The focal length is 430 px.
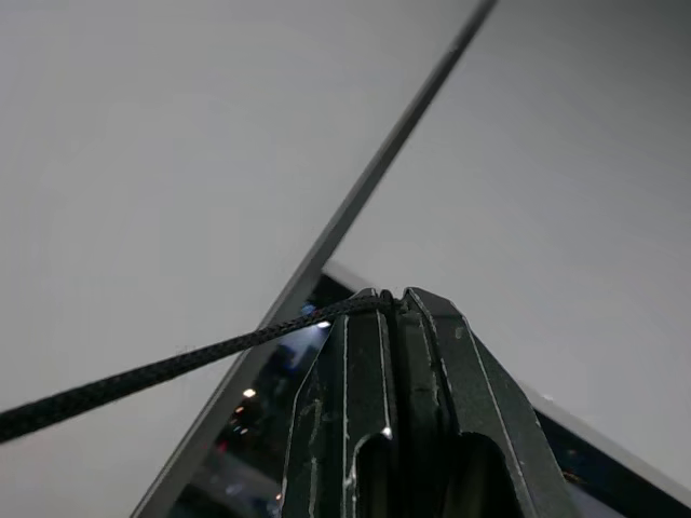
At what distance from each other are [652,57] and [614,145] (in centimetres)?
20.8

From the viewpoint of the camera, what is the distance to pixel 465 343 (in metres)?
0.07

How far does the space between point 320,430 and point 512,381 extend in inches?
1.26

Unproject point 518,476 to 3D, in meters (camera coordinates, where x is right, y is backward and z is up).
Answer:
(0.023, -0.055, -0.029)

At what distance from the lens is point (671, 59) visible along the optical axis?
86.8 centimetres

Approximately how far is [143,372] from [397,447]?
0.152 feet

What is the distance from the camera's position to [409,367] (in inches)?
2.74

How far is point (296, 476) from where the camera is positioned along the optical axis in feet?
0.19

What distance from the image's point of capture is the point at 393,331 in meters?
0.08

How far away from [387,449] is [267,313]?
50.4 centimetres

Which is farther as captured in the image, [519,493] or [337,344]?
[337,344]

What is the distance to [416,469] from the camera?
0.206 ft

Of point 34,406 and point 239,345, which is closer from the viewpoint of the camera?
point 34,406

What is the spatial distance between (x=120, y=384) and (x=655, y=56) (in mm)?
1138

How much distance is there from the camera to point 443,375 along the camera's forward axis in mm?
68

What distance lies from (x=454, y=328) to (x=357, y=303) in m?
0.02

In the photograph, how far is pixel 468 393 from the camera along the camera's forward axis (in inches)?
2.52

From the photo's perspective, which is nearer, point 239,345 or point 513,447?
point 513,447

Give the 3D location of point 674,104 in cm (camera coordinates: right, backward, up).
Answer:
(67.9, -86.2, 31.8)

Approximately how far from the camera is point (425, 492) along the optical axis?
6.2 cm

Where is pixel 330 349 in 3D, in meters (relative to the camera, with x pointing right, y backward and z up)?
(-0.002, -0.076, -0.016)
